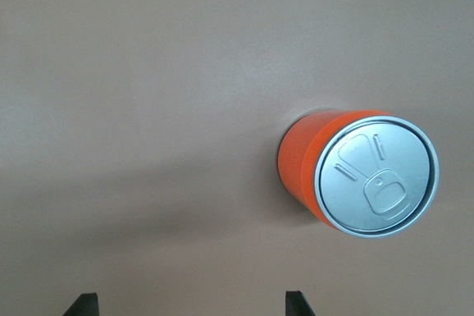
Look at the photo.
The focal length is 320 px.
- Left or right: which way must the jaws travel to line up with the orange can?
- right
- What is the projected distance from the fingertips to the orange can along the approach direction?
- 25.5 cm
- My hand camera: how far up or down to the orange can from my aim?
- 4.8 cm up
